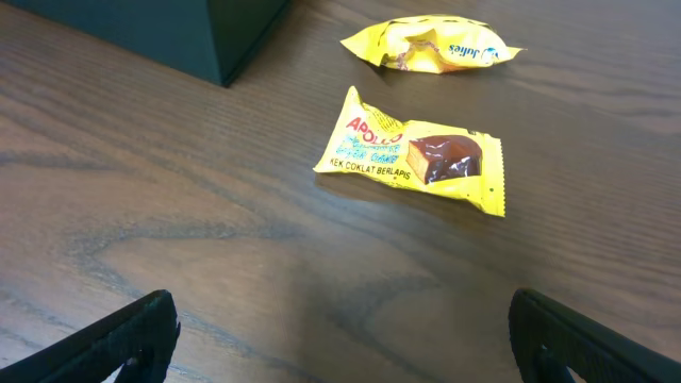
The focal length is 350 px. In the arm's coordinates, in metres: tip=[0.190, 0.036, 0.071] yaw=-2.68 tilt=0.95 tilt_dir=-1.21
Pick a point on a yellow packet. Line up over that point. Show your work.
Yellow packet: at (433, 159)
Going straight down, the gripper lands at: (314, 345)
Error right in the image: about 0.062 m
Error up in the image: about 0.095 m
Image right, in the arm's axes = (cos(yaw), sin(yaw)) = (cos(-2.68), sin(-2.68)) = (-0.895, -0.445)
Image up, in the arm's axes = (-sin(yaw), cos(yaw)) = (0.445, -0.895)
Move = error right * image right + error up * image up = 0.062 * (-0.895, -0.445) + 0.095 * (0.445, -0.895) = (-0.013, -0.113) m
New position = tip + move = (0.190, 0.036) + (-0.013, -0.113) = (0.177, -0.077) m
Length of the move = sqrt((-0.013)^2 + (-0.113)^2) = 0.114 m
Lined up already (within 0.02 m)? 0.114 >= 0.02, so no
